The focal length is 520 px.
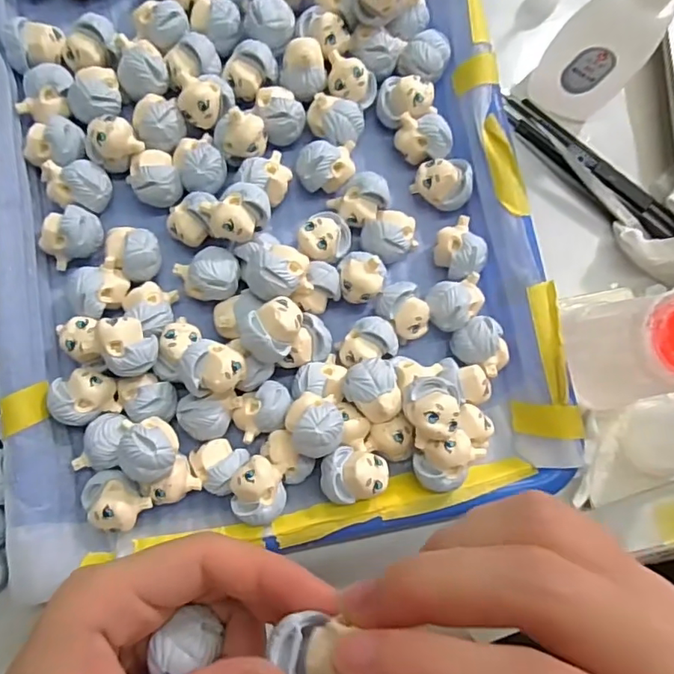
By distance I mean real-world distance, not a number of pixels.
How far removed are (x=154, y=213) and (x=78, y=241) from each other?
0.042 m

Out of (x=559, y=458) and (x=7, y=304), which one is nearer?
(x=7, y=304)

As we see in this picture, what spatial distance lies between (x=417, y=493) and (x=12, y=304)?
0.194 m

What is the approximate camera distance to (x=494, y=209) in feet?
0.879

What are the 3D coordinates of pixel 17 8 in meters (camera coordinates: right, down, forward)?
(-0.163, -0.165, 0.263)

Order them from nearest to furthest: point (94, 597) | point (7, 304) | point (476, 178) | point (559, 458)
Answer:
point (94, 597) < point (7, 304) < point (559, 458) < point (476, 178)

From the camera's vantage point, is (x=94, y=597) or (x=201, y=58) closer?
(x=94, y=597)

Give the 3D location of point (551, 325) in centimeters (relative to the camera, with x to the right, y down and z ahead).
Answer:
(9.8, -0.4, 25.3)

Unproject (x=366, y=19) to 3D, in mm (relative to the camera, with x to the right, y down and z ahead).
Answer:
(13, -157, 275)

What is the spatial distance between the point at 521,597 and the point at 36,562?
0.593ft

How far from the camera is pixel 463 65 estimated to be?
0.914 ft

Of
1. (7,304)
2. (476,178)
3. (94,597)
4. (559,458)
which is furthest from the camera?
(476,178)

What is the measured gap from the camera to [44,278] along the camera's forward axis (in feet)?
0.772

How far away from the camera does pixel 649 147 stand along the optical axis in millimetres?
318

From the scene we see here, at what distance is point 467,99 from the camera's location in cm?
27.6

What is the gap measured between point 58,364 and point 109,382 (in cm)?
3.0

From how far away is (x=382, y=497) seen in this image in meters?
0.229

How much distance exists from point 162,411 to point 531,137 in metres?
0.244

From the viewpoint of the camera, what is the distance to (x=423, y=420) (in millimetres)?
217

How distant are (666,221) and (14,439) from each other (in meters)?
0.340

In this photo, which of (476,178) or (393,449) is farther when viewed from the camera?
(476,178)

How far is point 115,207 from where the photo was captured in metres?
0.256

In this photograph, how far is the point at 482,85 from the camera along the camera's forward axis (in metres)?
0.274
